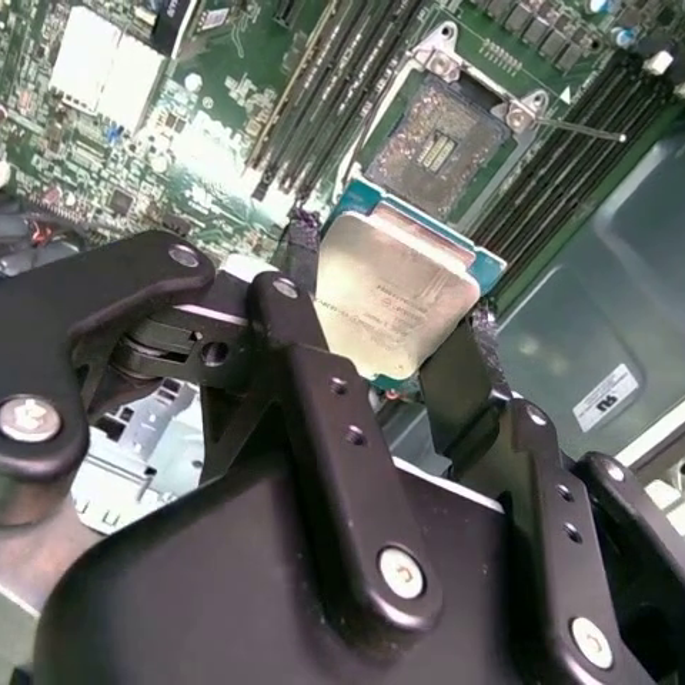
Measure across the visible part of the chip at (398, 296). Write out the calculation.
Actual size ≈ 4.2 cm
Edges: (318, 247), (452, 329)
Size in the image = √((452 − 318)² + (329 − 247)²) = 157 px
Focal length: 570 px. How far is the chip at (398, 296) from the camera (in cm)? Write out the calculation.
Depth = focal length × actual size ÷ size in the image = 570 × 4.2 ÷ 157 = 15.2 cm
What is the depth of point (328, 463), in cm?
7.1
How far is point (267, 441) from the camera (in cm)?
9.1
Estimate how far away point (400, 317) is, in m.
0.15
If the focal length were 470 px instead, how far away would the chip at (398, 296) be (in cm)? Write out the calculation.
Depth = focal length × actual size ÷ size in the image = 470 × 4.2 ÷ 157 = 12.6 cm
